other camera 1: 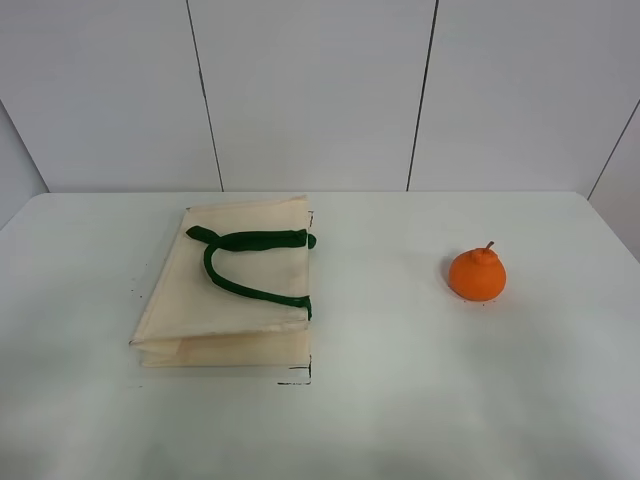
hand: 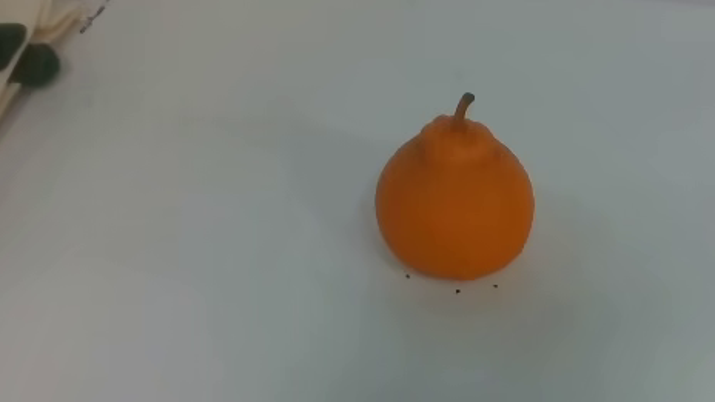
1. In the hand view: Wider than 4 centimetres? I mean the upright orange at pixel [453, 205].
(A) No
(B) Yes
B
